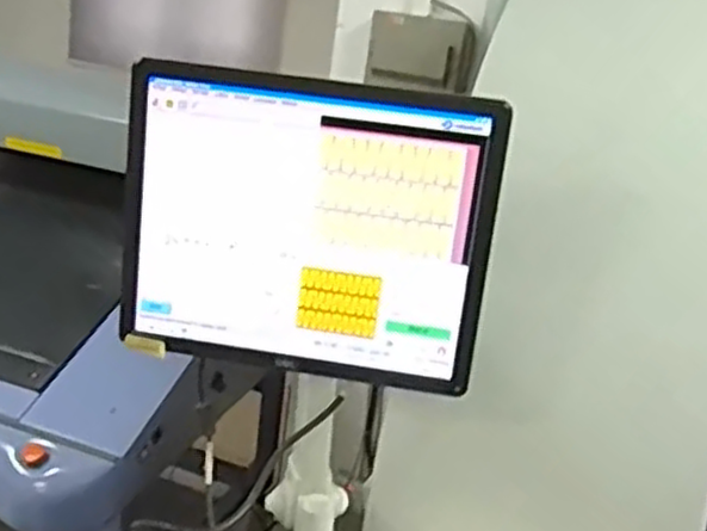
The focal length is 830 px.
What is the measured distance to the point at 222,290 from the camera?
88.8cm

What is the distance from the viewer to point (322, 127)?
82.3cm

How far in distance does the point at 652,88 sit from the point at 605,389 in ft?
1.18

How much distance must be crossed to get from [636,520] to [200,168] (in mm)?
611

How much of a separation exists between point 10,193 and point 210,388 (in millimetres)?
779

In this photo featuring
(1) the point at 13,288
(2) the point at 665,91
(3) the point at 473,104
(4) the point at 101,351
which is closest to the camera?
(3) the point at 473,104

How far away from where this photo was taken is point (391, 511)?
1.05m

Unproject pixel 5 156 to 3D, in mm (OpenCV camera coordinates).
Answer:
(-927, -289, 2165)

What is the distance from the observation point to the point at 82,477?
58.43 inches

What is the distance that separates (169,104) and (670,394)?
2.034 feet

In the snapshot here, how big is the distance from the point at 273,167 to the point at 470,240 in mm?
212

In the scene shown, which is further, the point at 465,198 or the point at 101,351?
the point at 101,351

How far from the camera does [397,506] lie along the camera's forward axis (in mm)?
1054

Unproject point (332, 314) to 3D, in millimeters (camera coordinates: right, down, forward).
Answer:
(-24, 50, 876)

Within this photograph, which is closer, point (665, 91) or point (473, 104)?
point (473, 104)

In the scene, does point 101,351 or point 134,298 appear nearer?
point 134,298

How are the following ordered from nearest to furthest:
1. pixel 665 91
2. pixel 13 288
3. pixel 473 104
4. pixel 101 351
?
pixel 473 104, pixel 665 91, pixel 101 351, pixel 13 288

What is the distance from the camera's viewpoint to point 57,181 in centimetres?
215.0

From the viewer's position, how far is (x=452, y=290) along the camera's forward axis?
33.65 inches

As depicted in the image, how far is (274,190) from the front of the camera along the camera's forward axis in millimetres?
851

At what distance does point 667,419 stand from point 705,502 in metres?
0.09

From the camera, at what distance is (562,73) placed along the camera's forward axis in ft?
3.37

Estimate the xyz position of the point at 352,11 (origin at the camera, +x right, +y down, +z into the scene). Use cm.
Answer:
(-0.4, -57.9, 187.3)
